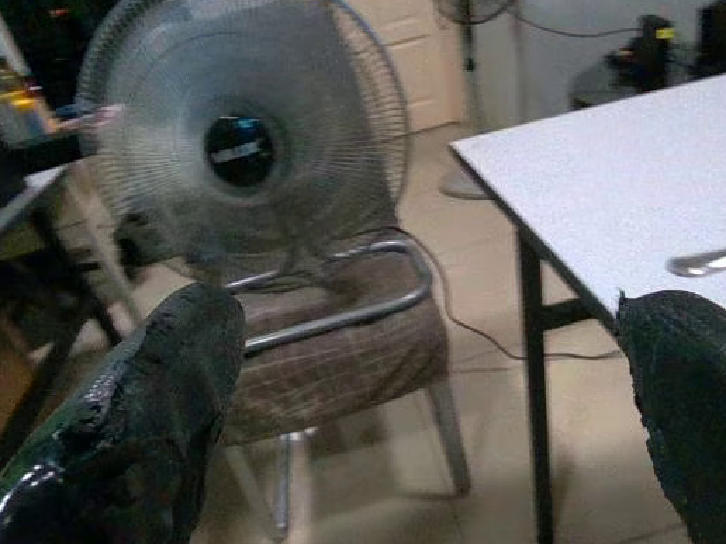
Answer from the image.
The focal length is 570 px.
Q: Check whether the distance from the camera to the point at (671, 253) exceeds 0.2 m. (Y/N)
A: Y
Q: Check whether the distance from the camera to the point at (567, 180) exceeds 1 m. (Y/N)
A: N
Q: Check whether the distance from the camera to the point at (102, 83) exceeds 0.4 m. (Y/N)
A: Y
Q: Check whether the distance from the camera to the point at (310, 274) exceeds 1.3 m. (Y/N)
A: N
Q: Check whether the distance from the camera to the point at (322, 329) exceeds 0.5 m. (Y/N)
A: Y
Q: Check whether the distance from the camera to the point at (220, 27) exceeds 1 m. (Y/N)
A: N
